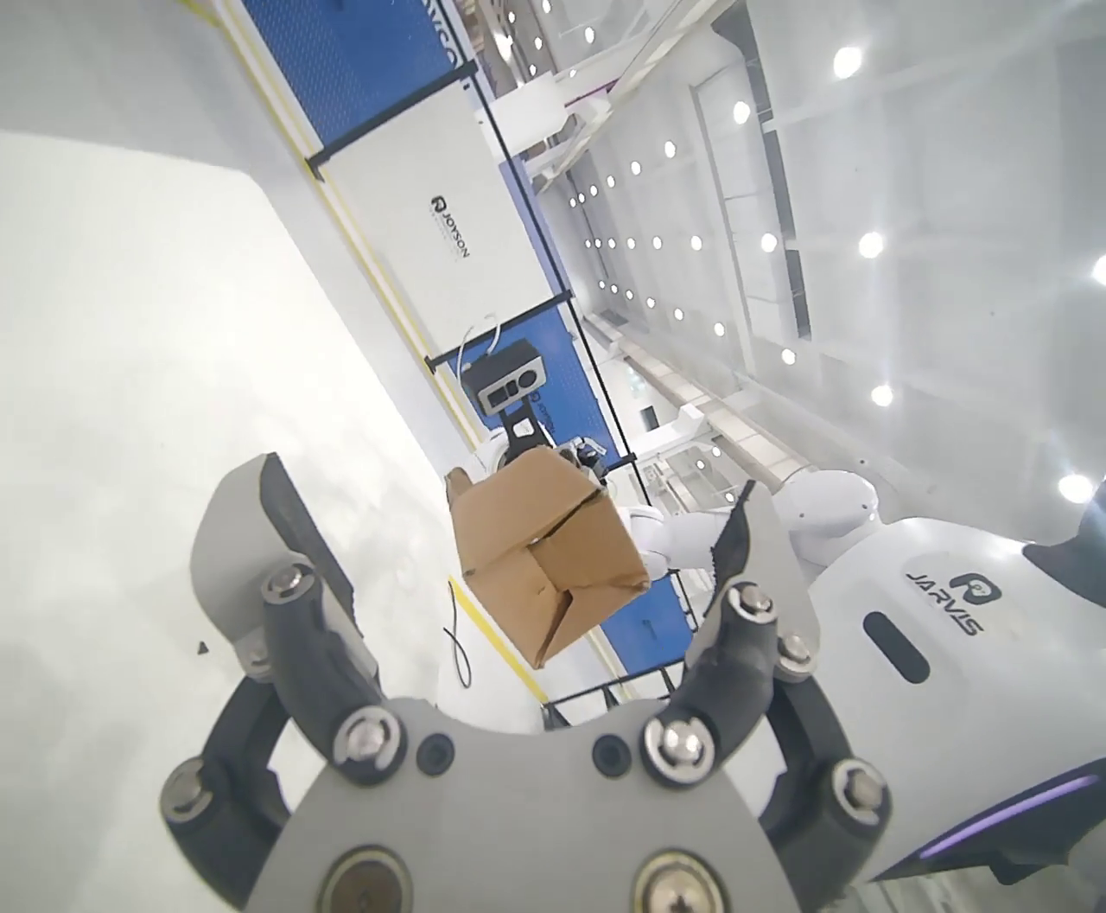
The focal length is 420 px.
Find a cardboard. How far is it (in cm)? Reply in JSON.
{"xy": [550, 562], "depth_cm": 23.8}
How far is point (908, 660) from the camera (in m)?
0.32
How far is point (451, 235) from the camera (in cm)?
271.6
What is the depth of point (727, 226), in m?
5.13
